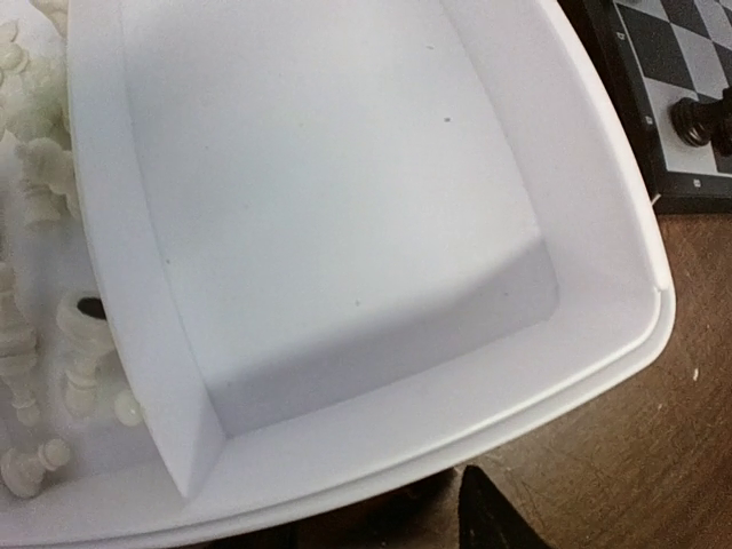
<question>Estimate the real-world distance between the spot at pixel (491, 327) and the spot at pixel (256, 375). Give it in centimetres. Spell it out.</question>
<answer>Six centimetres.</answer>
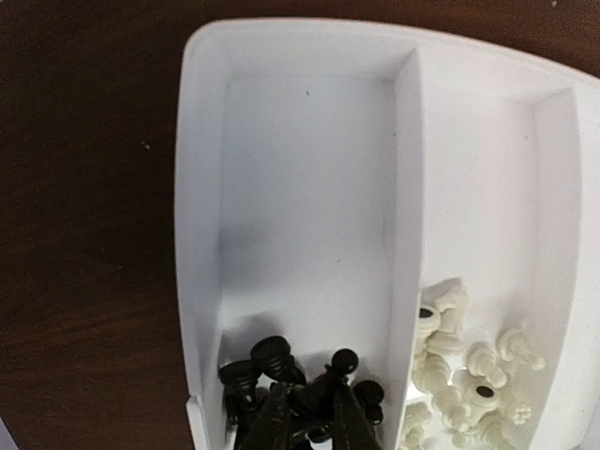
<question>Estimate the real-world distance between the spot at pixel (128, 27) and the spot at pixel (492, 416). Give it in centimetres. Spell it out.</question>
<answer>Twenty-nine centimetres.</answer>
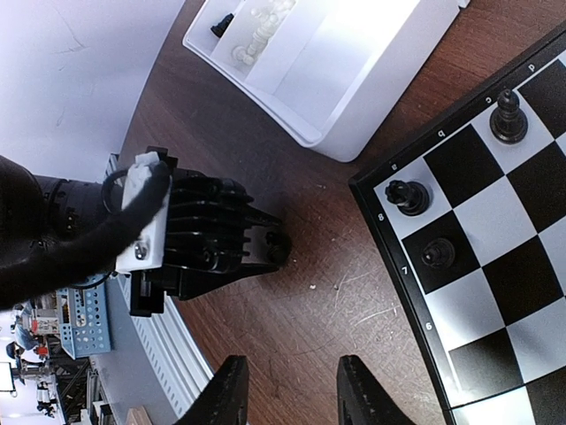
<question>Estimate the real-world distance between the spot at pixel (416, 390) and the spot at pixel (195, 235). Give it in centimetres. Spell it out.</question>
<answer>Sixteen centimetres.</answer>
